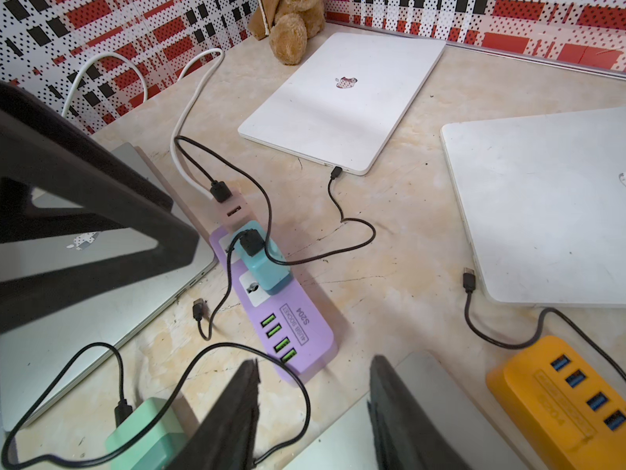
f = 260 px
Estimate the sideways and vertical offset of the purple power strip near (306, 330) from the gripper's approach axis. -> left 0.4 cm, then down 6.6 cm
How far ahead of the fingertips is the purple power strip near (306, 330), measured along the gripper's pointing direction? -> 8.6 cm
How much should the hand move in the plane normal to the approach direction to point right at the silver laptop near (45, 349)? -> left 26.0 cm, then down 12.3 cm
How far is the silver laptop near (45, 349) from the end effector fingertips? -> 31.0 cm
